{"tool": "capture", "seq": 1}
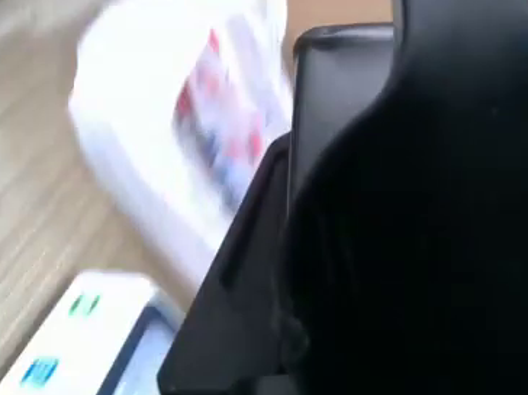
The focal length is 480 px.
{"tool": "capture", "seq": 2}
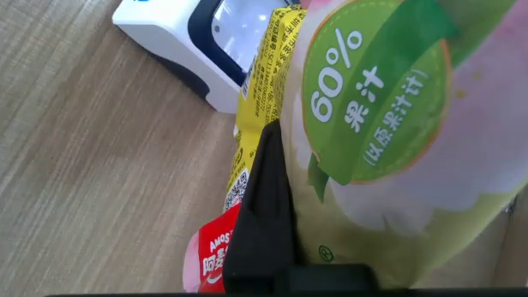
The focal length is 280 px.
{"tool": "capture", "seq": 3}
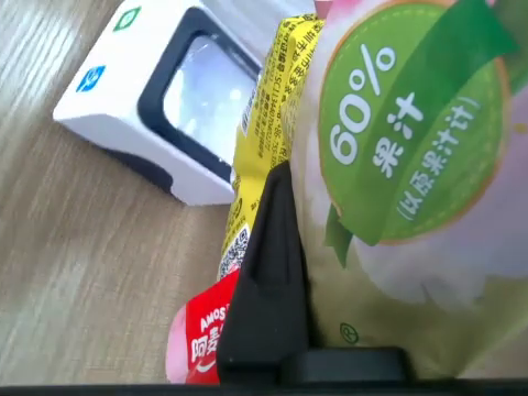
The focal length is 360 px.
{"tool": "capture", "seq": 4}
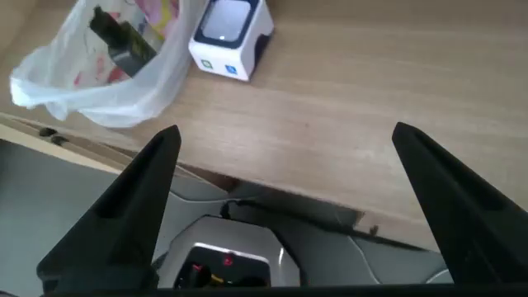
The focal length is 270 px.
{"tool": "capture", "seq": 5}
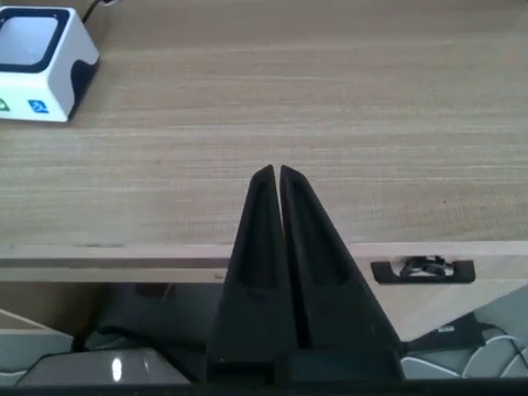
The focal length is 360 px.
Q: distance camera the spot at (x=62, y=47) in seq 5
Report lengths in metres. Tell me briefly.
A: Looks like 0.37 m.
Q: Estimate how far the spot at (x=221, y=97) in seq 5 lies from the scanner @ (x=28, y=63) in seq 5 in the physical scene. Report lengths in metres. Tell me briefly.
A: About 0.22 m, straight-line.
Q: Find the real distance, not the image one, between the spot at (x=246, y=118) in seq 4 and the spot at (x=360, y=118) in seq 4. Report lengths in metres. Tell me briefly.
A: approx 0.17 m
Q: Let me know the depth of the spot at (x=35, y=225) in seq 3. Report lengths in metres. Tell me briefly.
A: Maybe 0.22 m.
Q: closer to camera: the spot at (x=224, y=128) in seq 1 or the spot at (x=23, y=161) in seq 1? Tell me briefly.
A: The spot at (x=23, y=161) in seq 1 is closer to the camera.
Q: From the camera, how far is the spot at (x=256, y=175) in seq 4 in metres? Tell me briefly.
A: 0.39 m, roughly.
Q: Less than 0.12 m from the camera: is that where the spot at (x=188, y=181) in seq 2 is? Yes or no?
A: no
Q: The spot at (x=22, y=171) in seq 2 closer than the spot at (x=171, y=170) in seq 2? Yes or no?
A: yes
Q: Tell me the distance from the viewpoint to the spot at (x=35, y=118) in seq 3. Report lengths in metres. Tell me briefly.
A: 0.21 m from the camera.
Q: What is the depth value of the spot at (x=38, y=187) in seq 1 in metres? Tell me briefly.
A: 0.35 m.
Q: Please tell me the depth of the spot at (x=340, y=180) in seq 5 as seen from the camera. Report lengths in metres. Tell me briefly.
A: 0.38 m, roughly.
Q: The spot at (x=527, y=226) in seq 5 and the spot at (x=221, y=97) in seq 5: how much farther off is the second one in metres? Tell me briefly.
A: Close to 0.09 m.
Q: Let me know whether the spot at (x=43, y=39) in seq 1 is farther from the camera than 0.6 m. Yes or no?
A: no
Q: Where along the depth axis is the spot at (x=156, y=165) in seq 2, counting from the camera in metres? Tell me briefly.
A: About 0.25 m.
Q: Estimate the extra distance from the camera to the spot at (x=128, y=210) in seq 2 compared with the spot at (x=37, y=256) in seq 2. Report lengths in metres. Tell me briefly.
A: Close to 0.05 m.
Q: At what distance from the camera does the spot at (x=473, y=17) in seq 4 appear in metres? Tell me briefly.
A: I'd estimate 0.43 m.
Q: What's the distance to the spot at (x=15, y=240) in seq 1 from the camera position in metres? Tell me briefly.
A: 0.33 m, roughly.
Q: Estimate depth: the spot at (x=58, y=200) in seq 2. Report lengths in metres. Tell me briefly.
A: Looks like 0.20 m.
